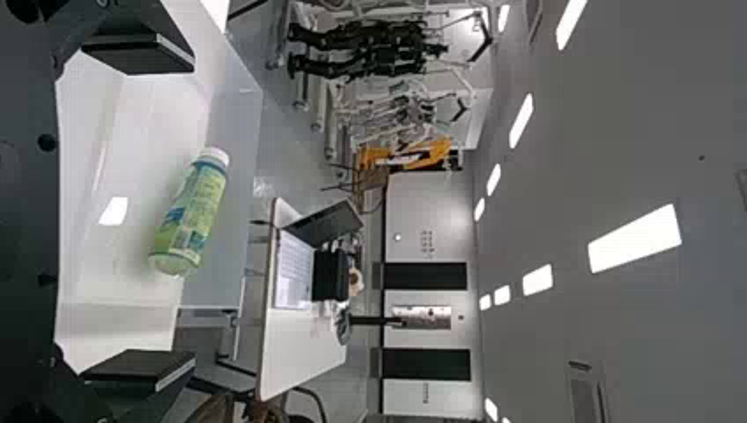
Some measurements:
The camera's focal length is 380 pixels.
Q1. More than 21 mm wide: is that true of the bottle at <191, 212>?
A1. Yes.

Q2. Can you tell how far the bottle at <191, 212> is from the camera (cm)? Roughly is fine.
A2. 45

